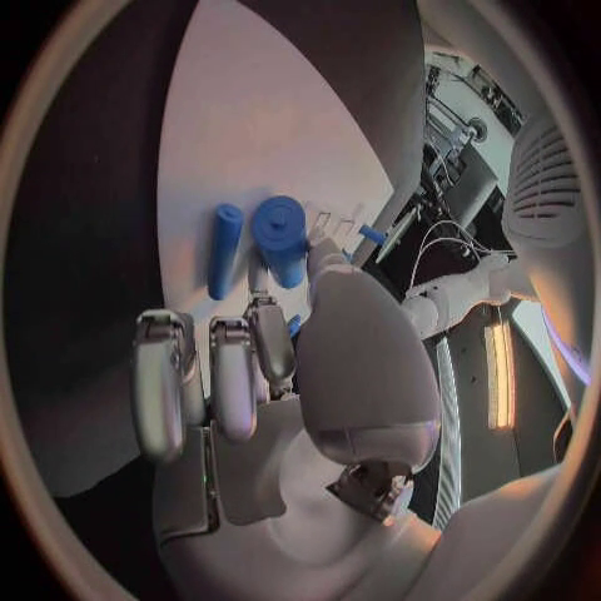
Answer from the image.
> distance from camera to the thinner blue peg at (x=226, y=251)?
~8.3 centimetres
> What is the longest measurement of the thinner blue peg at (x=226, y=251)?
~4.9 centimetres
